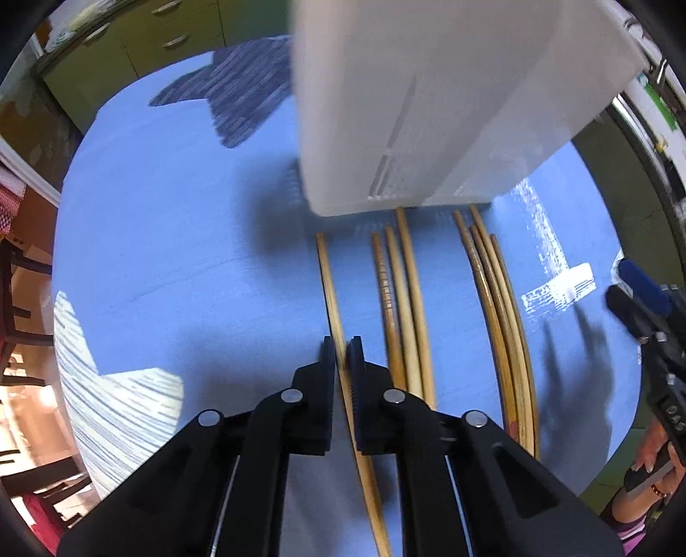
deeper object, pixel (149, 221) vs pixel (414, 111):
Pixel (149, 221).
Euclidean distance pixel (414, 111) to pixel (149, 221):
6 inches.
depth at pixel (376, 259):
6 inches.
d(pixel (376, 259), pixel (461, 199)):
3 inches.
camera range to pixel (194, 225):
5 inches.
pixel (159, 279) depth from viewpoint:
5 inches.
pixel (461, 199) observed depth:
6 inches.
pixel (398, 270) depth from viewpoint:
6 inches.
